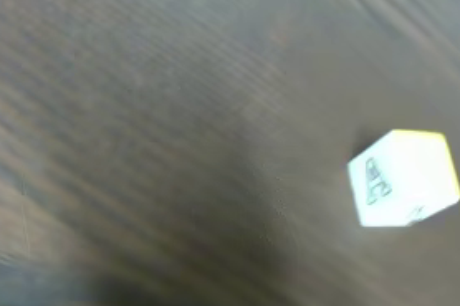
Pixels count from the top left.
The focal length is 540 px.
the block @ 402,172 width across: 4.2 cm.
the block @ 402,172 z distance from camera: 20.8 cm.
